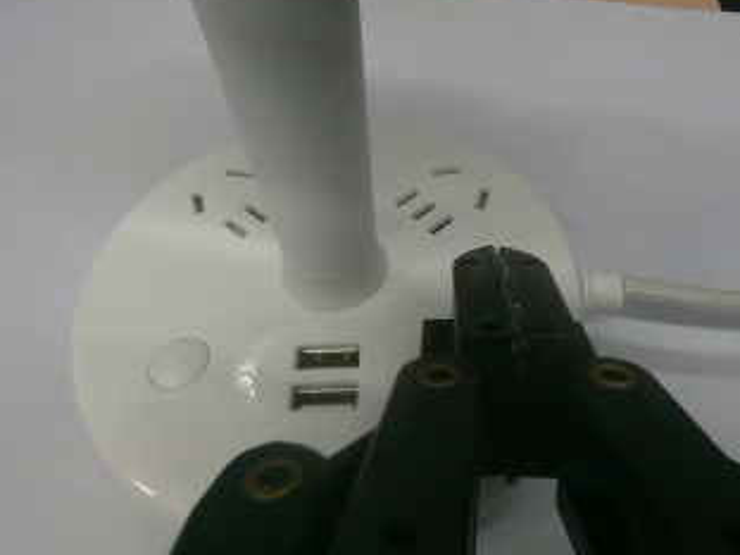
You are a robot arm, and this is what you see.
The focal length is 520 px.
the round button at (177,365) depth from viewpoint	0.107 metres.
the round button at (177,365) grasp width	0.013 metres.
